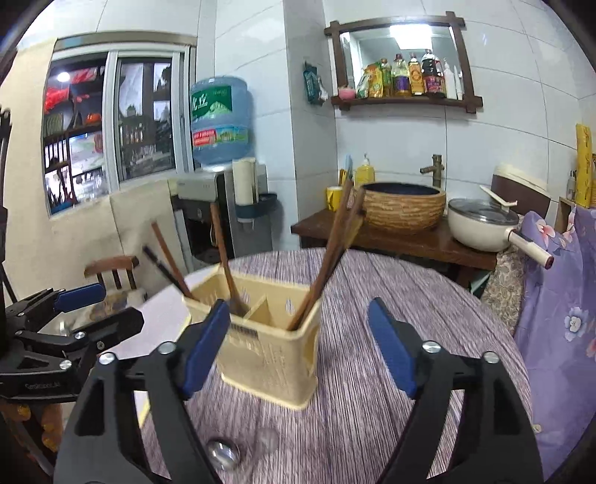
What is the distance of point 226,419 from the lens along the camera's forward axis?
21.5cm

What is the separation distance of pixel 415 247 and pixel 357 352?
470 millimetres

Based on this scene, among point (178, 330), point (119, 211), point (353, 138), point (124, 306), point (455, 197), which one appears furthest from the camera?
point (353, 138)

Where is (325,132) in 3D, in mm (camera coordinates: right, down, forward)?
(138, -541, 1050)

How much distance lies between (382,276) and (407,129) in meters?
0.814

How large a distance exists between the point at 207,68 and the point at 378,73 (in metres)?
0.889

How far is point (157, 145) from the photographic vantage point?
2.950 feet

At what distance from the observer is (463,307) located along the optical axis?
0.368 meters

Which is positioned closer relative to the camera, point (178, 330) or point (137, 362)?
point (137, 362)

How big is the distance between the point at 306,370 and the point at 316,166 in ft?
3.130

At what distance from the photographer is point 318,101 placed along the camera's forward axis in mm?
877

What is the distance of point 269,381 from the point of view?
0.740ft

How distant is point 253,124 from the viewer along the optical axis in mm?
936

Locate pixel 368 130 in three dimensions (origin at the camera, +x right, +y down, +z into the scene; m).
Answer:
(0.358, -0.562, 1.039)

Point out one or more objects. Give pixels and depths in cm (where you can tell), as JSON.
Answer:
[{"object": "metal spoon", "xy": [223, 454]}, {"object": "beige plastic utensil holder", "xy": [268, 357], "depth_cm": 19.8}, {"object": "purple striped cloth", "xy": [355, 347], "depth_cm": 32.9}]

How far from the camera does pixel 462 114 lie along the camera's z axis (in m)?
0.737

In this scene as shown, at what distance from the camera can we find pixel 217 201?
80.8cm

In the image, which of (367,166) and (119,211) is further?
(367,166)
